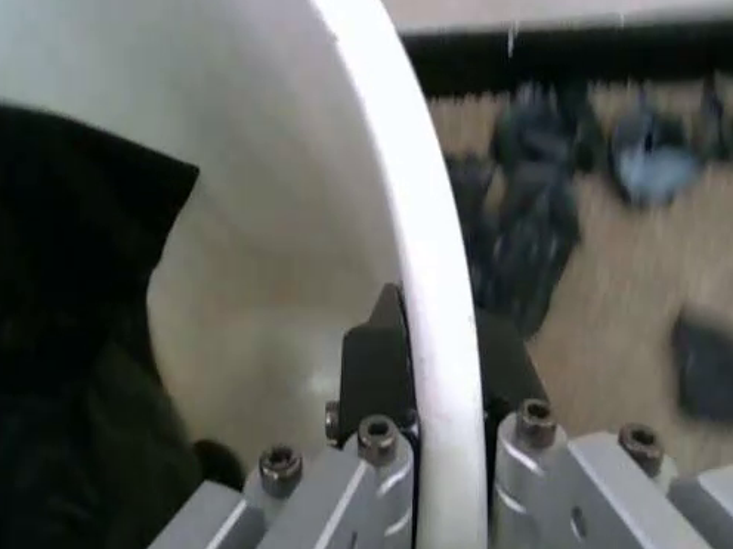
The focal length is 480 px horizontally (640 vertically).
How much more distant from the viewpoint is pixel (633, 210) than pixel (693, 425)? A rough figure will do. 2 inches
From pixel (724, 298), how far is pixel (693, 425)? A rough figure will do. 3 inches
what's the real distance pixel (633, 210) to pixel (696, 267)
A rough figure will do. 2 inches
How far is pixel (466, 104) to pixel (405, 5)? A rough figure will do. 3 inches
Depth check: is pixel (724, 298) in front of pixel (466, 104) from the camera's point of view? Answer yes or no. yes
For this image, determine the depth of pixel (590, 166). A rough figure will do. 15 inches
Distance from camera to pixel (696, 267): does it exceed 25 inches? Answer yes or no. no
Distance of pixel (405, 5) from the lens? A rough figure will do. 14 inches
